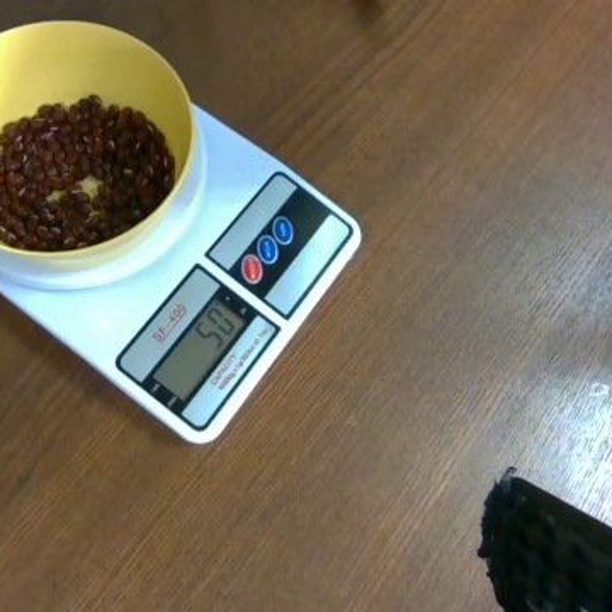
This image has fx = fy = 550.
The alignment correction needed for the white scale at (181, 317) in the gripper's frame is 2.8 cm left and 5.7 cm down.
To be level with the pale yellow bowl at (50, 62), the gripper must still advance 23.6 cm.
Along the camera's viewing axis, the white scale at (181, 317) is 28.3 cm out.
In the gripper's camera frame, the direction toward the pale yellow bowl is up.
